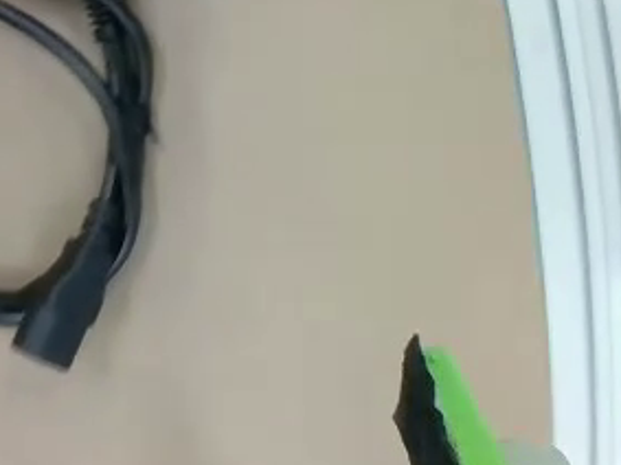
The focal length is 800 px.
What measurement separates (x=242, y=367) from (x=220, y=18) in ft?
0.439

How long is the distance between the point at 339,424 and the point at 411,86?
0.137 meters

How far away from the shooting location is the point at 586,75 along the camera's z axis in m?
0.443

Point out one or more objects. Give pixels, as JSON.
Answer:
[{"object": "thin black coiled cable", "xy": [126, 93]}]

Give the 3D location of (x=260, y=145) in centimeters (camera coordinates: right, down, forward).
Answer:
(-1.8, -3.2, 29.1)

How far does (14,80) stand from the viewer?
279 mm

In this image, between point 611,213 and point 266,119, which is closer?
point 266,119

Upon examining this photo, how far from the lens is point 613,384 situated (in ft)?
1.595

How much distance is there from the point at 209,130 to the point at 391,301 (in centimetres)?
9.6

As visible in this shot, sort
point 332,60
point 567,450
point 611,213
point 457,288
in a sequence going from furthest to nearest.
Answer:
point 567,450 > point 611,213 > point 457,288 > point 332,60

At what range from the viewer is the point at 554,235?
46.2 centimetres

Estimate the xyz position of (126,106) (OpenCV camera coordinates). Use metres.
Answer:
(-0.064, -0.044, 0.269)

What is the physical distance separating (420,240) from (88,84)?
0.446 feet

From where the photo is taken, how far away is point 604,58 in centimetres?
44.2

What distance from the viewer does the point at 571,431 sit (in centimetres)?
49.0

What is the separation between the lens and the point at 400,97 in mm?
292

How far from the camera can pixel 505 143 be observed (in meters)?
0.298
